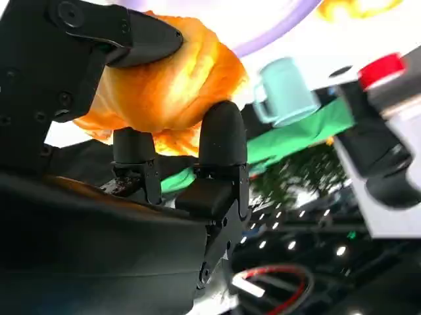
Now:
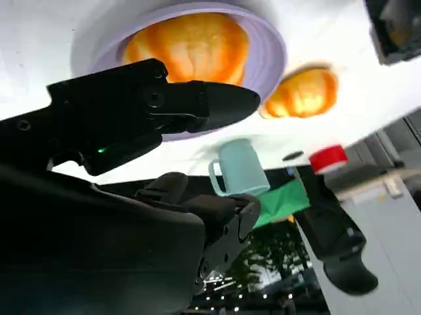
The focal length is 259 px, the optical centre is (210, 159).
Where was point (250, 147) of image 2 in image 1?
[294, 67]
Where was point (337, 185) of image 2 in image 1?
[382, 101]
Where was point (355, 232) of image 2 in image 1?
[402, 149]
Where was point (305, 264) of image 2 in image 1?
[342, 184]
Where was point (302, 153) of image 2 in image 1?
[352, 67]
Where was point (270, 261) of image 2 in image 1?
[307, 183]
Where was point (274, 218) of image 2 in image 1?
[313, 141]
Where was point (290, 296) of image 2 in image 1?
[326, 213]
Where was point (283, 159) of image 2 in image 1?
[331, 76]
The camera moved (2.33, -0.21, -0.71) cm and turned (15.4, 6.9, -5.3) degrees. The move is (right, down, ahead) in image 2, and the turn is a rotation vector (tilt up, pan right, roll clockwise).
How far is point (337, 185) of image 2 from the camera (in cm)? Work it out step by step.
Match in image 1: (382, 101)
Lens distortion: small
Corrected for the turn = (382, 101) rotated by (-15.4, -6.9, 5.3) degrees = (339, 186)
Disparity in x = 339 − 337 = 2 px, too small to triangulate
Estimated depth ≈ 175.1 cm
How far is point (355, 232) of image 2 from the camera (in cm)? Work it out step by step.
Match in image 1: (402, 149)
Lens distortion: small
Corrected for the turn = (402, 149) rotated by (-15.4, -6.9, 5.3) degrees = (360, 234)
Disparity in x = 360 − 355 = 5 px, too small to triangulate
Estimated depth ≈ 125.6 cm
